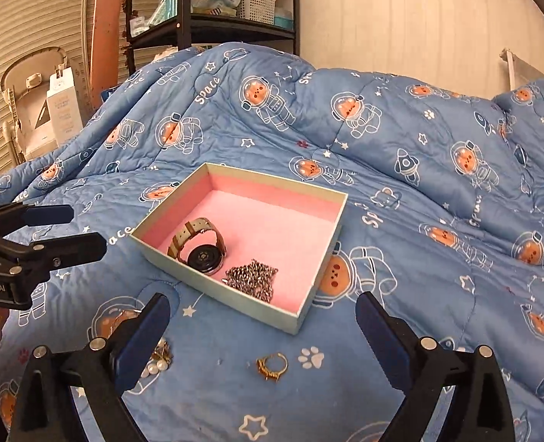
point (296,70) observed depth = 18.6 inches
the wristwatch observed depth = 10.3 inches
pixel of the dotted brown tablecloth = no dotted brown tablecloth visible
